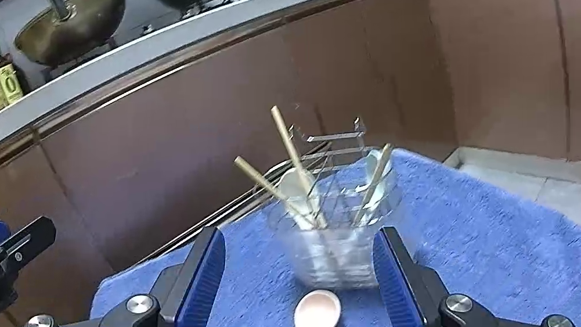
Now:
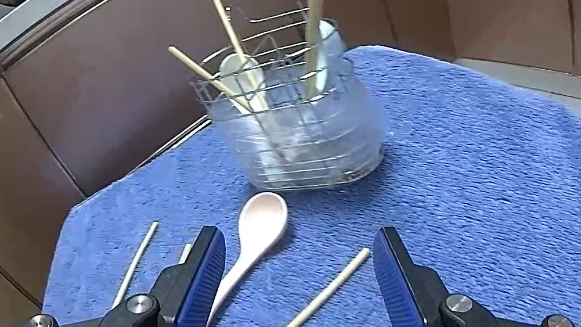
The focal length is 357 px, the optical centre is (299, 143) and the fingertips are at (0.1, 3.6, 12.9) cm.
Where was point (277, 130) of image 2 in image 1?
[333, 242]
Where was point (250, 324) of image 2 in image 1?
out of view
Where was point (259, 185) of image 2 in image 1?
[307, 282]
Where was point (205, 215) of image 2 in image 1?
[253, 305]
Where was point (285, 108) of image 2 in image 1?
[342, 226]
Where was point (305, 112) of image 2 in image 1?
[358, 229]
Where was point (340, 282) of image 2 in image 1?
out of view
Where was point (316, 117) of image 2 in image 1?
[365, 232]
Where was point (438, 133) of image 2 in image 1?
[459, 240]
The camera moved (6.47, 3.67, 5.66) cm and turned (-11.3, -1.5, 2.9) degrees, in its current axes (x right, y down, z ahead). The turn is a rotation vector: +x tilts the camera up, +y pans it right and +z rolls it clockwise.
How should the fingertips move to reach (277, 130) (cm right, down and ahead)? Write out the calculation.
In image 1: (333, 242)
Lens distortion: small
With the camera's turn undone = (333, 242) rotated by (11.3, 1.5, -2.9) degrees = (344, 167)
Disparity in x = 344 − 277 = 67 px
Pixels from centre = 344 − 299 = 45 px
Depth = (focal length × move right − pixels from centre × move ahead) ÷ disparity = (357 × 6.47 − 45 × 5.66) ÷ 67 = (2309.79 − 254.7) ÷ 67 = 2055.09 ÷ 67 = 30.7 cm
Right of the camera = (x − centre x) × depth ÷ focal length = (277 − 299) × 30.7 ÷ 357 = -1.9 cm
Down from the camera = (y − centre y) × depth ÷ focal length = (130 − 143) × 30.7 ÷ 357 = -1.1 cm
Offset = (right, down, depth) − fingertips = (-1.9, -1.1, 30.7) − (0.1, 3.6, 12.9) = (-2.0, -4.7, 17.8) cm
If I closed now, would that point be between the fingertips? no
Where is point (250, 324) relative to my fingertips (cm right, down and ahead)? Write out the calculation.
In image 1: out of view, so can't triangulate
Depth by eye ≈ 23.4 cm
Right of the camera ≈ -3.6 cm
Down from the camera ≈ 13.1 cm
Offset = (right, down, depth) − fingertips = (-3.6, 13.1, 23.4) − (0.1, 3.6, 12.9) = (-3.7, 9.5, 10.5) cm
If I closed now, would that point be between the fingertips? no
